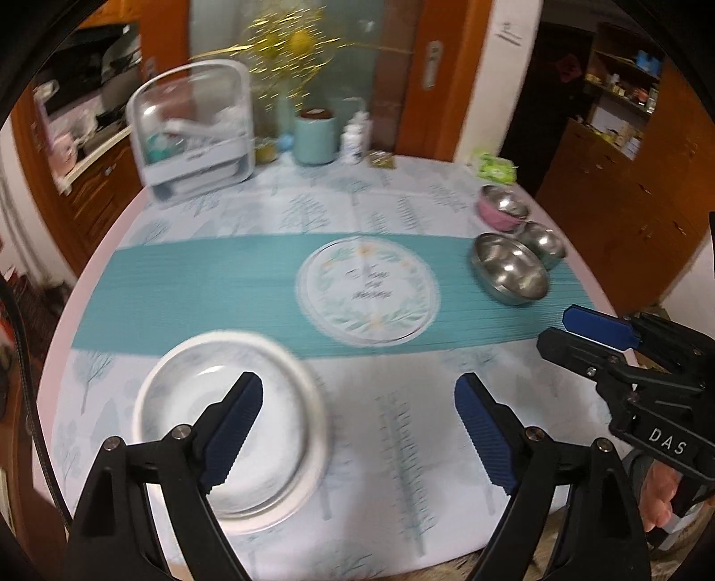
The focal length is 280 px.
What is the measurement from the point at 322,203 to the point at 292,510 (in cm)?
50.0

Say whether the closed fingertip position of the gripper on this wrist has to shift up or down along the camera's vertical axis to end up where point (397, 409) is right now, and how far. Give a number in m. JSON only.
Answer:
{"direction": "down", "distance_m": 0.083}

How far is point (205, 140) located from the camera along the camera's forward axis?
0.417m

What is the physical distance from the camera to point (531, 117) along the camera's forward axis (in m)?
1.703

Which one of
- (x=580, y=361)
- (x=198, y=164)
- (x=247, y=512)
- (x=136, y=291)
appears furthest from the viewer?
(x=198, y=164)

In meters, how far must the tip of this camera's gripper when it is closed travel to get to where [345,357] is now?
0.192

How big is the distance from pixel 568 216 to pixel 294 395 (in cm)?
227.7

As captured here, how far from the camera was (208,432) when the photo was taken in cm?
7.1

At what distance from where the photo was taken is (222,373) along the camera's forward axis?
0.268 m

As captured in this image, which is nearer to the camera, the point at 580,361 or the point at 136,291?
the point at 580,361

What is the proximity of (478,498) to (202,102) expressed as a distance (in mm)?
793

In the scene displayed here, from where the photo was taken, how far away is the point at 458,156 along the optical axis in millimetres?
742

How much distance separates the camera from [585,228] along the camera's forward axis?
4.682 feet

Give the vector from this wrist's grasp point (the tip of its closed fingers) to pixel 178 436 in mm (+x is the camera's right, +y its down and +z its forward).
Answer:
(-55, 7, -65)

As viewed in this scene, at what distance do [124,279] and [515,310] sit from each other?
2.177 feet

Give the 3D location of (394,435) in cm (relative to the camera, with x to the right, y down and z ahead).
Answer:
(4.2, 14.2, 26.8)

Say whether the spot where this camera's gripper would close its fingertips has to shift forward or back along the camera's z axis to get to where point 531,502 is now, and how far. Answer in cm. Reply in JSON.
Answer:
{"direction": "back", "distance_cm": 8.7}

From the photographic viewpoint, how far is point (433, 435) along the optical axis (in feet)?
0.888

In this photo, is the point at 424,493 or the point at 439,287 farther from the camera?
the point at 439,287

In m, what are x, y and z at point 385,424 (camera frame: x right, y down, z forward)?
(0.033, 0.131, 0.275)

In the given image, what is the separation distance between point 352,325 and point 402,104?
2.200 feet

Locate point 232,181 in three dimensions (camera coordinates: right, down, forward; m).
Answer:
(-0.278, -0.274, 0.532)

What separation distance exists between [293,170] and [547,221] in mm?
698

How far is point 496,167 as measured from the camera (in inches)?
27.38

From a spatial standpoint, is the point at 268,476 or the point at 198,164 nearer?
the point at 268,476

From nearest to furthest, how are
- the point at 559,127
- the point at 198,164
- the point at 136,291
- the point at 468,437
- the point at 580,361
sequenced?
the point at 580,361 → the point at 468,437 → the point at 136,291 → the point at 198,164 → the point at 559,127

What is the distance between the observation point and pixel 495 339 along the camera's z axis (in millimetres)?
358
